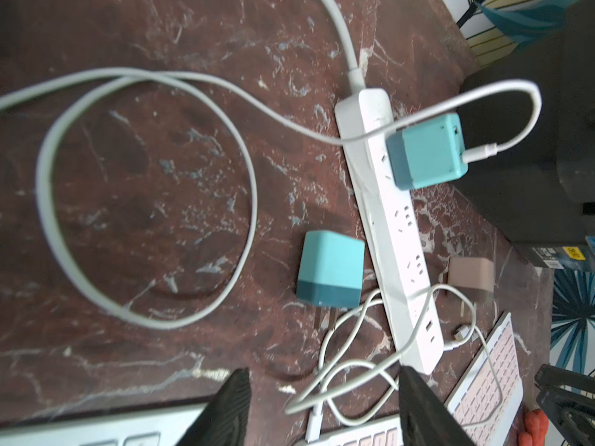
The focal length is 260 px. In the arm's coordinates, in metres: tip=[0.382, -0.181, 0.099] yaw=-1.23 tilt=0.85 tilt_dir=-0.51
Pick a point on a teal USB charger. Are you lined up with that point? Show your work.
Teal USB charger: pixel (427, 148)
Going straight down, the gripper lands at: (234, 325)
Error right in the picture ≈ 0.107 m
Error up in the picture ≈ 0.105 m
Picture right, in the arm's axes = (cos(yaw), sin(yaw)) = (cos(-1.23), sin(-1.23)) = (0.334, -0.942)
Picture up, in the arm's axes = (-sin(yaw), cos(yaw)) = (0.942, 0.334)
Move = error right × picture right + error up × picture up = 0.107 × (0.334, -0.942) + 0.105 × (0.942, 0.334) = (0.135, -0.066) m
Target = tip + move = (0.382, -0.181) + (0.135, -0.066) = (0.517, -0.247) m
Distance to move = √(0.135² + (-0.066)²) = 0.150 m
Lined up (within 0.02 m)? 0.150 ≥ 0.02, so no
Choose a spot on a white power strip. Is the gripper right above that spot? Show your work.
White power strip: pixel (361, 112)
Going straight down, the gripper lands at: (234, 325)
Error right in the picture ≈ 0.077 m
Error up in the picture ≈ 0.131 m
Picture right, in the arm's axes = (cos(yaw), sin(yaw)) = (cos(-1.23), sin(-1.23)) = (0.334, -0.942)
Picture up, in the arm's axes = (-sin(yaw), cos(yaw)) = (0.942, 0.334)
Move = error right × picture right + error up × picture up = 0.077 × (0.334, -0.942) + 0.131 × (0.942, 0.334) = (0.149, -0.029) m
Target = tip + move = (0.382, -0.181) + (0.149, -0.029) = (0.531, -0.210) m
Distance to move = √(0.149² + (-0.029)²) = 0.152 m
Lined up (within 0.02 m)? 0.152 ≥ 0.02, so no
